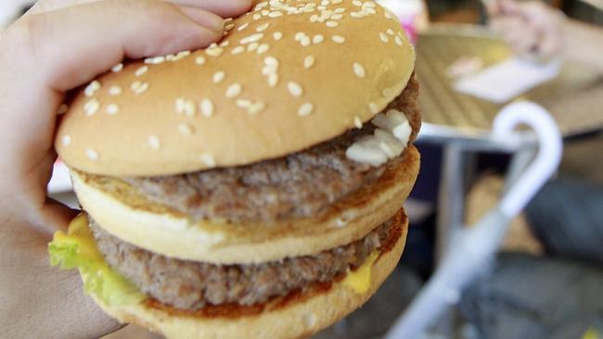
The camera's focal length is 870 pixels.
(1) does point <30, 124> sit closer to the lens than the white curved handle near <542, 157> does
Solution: yep
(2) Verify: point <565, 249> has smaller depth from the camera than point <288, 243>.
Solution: nope
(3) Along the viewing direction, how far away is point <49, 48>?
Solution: Somewhere near 21.8 inches.
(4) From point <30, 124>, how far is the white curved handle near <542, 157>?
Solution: roughly 27.2 inches
